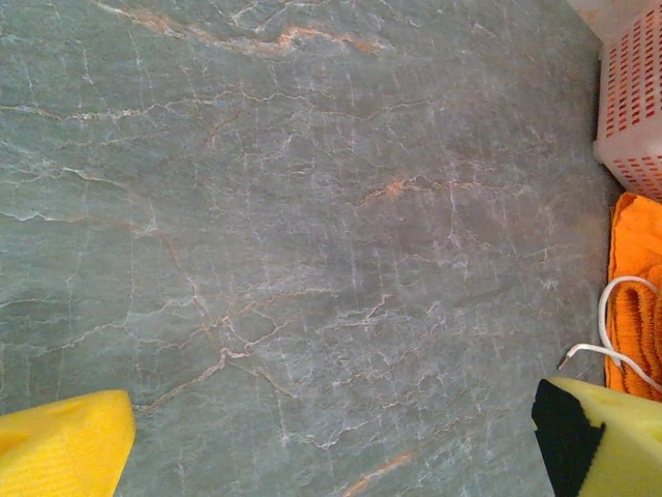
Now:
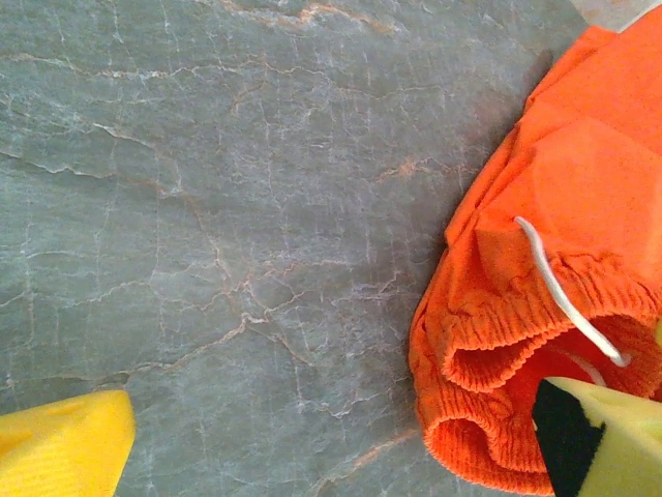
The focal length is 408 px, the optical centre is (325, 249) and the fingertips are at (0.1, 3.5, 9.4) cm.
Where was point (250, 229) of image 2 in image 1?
[229, 262]
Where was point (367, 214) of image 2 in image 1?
[352, 239]
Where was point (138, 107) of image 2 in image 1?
[109, 147]
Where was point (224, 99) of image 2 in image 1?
[200, 133]
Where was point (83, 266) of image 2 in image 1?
[55, 313]
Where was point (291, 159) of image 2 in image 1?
[271, 189]
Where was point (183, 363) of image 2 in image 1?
[161, 404]
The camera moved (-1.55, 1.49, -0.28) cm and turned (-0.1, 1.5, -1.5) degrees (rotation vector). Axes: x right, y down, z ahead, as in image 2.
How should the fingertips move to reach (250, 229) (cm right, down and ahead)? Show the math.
Match in image 1: (229, 262)
Lens distortion: small
With the camera's turn undone = (229, 262) rotated by (0.1, -1.5, 1.5) degrees = (217, 259)
Disparity in x = 217 - 250 = -33 px
Pixels from centre = 217 - 325 = -108 px
Depth = (focal length * move right - pixels from centre * move ahead) / disparity = (408 * (-1.55) - (-108) * (-0.28)) / (-33) = (-632.4 - 30.24) / (-33) = -662.64 / (-33) = 20.1 cm
Right of the camera = (x - centre x) * depth / focal length = (250 - 325) * 20.1 / 408 = -3.7 cm
Down from the camera = (y - centre y) * depth / focal length = (229 - 249) * 20.1 / 408 = -1.0 cm
Offset = (right, down, depth) - fingertips = (-3.7, -1.0, 20.1) - (0.1, 3.5, 9.4) = (-3.8, -4.5, 10.7) cm
Would closing now pinch that exact spot? no
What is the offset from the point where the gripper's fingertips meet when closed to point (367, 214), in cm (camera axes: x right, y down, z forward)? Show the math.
Match in image 1: (352, 239)
Lens distortion: small
With the camera's turn undone = (352, 239) rotated by (0.1, -1.5, 1.5) degrees = (342, 239)
Disparity in x = 342 - 367 = -25 px
Pixels from centre = 342 - 325 = 17 px
Depth = (focal length * move right - pixels from centre * move ahead) / disparity = (408 * (-1.55) - 17 * (-0.28)) / (-25) = (-632.4 - (-4.76)) / (-25) = -627.64 / (-25) = 25.1 cm
Right of the camera = (x - centre x) * depth / focal length = (367 - 325) * 25.1 / 408 = 2.6 cm
Down from the camera = (y - centre y) * depth / focal length = (214 - 249) * 25.1 / 408 = -2.2 cm
Offset = (right, down, depth) - fingertips = (2.6, -2.2, 25.1) - (0.1, 3.5, 9.4) = (2.5, -5.7, 15.7) cm
Would closing now pinch that exact spot? no
